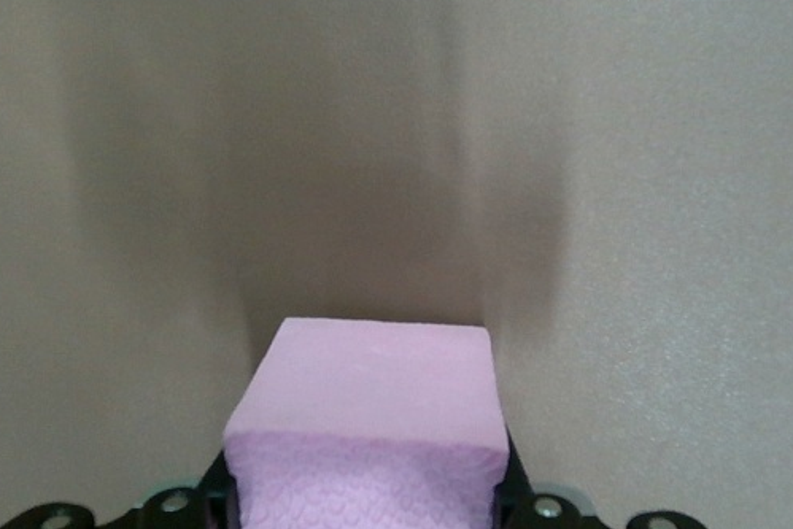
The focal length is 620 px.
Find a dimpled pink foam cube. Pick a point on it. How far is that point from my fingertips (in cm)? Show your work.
Where the fingertips would meet: at (374, 469), depth ≈ 16.4 cm
Dimpled pink foam cube: at (367, 437), depth ≈ 12.8 cm
Ahead = object depth − fingertip depth = 12.8 − 16.4 = -3.6 cm
Right of the fingertips ≈ 0.1 cm
Down from the fingertips ≈ -2.0 cm
Straight-line distance = √(ahead² + right² + down²) = √((-3.6)² + 0.1² + (-2.0)²) = 4.1 cm
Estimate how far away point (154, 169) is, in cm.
18.7
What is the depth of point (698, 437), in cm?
17.7
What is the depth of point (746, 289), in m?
0.167
